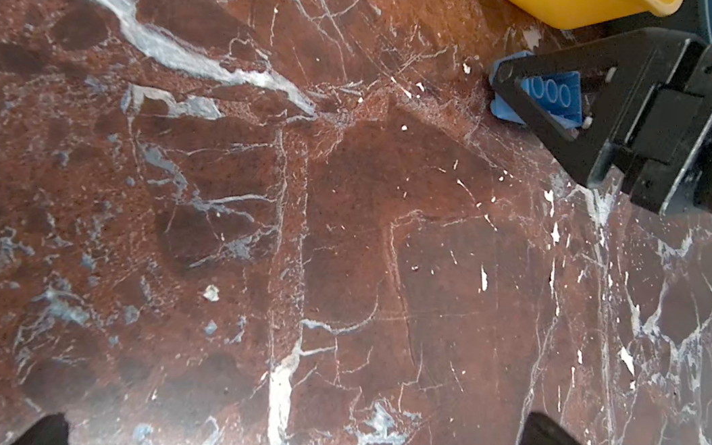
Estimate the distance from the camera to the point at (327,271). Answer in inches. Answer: It's about 8in away.
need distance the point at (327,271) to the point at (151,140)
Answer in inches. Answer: They're about 4in apart.
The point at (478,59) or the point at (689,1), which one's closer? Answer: That's the point at (478,59).
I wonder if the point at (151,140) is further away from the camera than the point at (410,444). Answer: nope
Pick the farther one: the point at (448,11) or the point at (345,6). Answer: The point at (448,11), I'd say.
